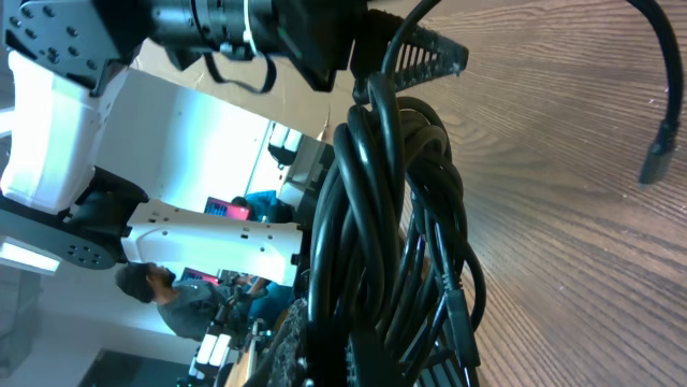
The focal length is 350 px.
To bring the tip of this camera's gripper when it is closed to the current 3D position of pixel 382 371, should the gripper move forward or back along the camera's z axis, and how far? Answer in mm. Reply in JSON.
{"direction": "back", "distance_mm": 22}

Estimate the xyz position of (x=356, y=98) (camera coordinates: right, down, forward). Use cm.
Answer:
(1.2, -6.6, 24.8)

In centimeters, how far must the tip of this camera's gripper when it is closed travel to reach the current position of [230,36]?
18.5

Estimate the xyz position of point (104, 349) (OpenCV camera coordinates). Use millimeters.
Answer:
(-2560, 1714, 3743)

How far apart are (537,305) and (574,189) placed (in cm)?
10.1

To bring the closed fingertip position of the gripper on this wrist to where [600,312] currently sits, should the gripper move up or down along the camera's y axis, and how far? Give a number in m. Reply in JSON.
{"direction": "down", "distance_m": 0.049}

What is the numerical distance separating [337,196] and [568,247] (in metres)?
0.262

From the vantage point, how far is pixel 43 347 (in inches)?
142.32

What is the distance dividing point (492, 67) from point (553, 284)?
307 millimetres

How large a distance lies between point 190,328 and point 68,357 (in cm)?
308.5

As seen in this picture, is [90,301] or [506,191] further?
[90,301]

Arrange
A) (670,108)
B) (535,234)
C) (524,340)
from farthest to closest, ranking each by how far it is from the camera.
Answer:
1. (535,234)
2. (524,340)
3. (670,108)

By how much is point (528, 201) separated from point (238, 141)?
344.3 centimetres

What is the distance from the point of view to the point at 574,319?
0.832 ft

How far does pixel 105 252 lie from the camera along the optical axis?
366mm

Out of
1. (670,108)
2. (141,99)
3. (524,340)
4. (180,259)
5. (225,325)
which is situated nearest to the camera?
(670,108)

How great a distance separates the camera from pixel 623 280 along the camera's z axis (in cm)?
23.2

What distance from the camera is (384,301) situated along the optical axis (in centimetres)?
9.5

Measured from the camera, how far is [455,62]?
0.227m

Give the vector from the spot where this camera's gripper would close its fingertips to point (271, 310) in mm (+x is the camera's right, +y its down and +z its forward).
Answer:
(-353, 564, 1668)

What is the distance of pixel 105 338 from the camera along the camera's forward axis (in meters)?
3.709

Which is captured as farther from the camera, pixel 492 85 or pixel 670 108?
pixel 492 85

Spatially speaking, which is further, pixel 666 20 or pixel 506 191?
pixel 506 191

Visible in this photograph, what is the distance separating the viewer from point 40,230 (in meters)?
0.347

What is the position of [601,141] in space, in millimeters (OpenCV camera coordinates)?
(211, -41, 280)

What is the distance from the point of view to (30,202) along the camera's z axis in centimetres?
33.4

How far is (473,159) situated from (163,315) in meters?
1.799
